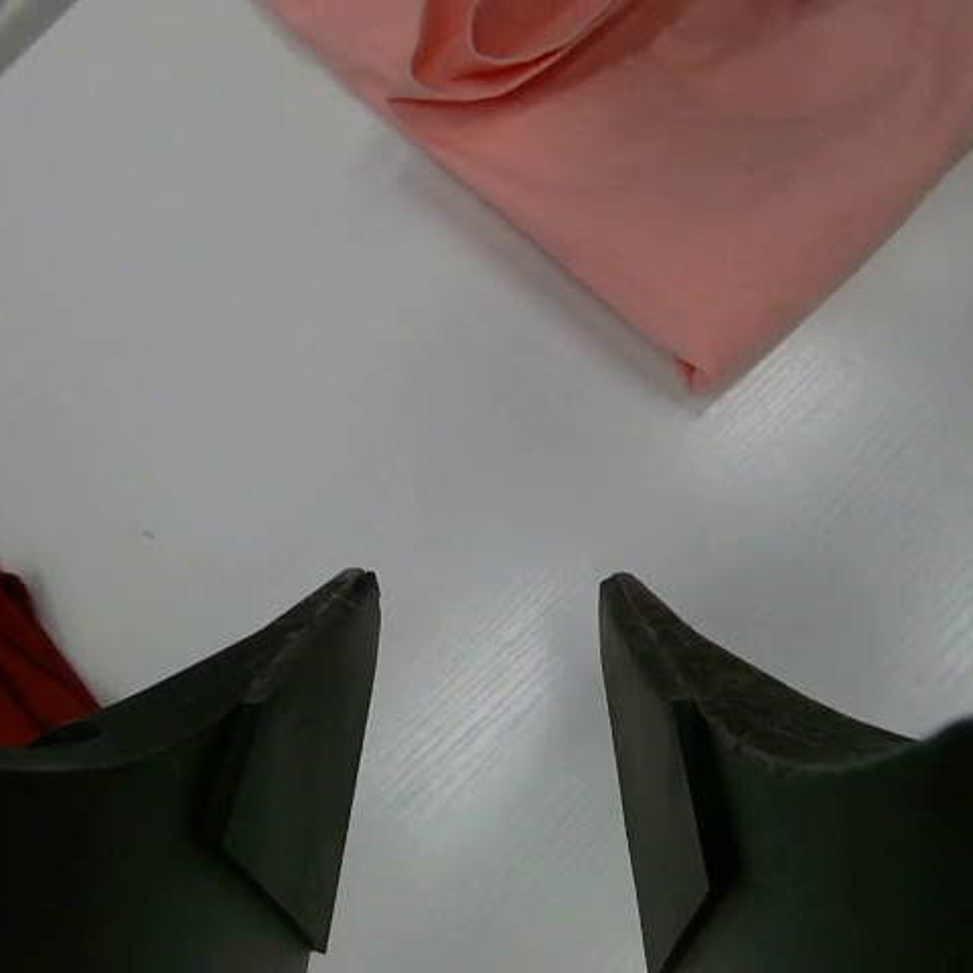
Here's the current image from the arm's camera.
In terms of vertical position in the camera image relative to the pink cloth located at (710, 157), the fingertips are further down.
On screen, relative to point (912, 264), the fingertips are lower.
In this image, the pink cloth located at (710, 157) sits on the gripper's right.
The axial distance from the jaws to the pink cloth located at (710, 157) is 23.2 centimeters.
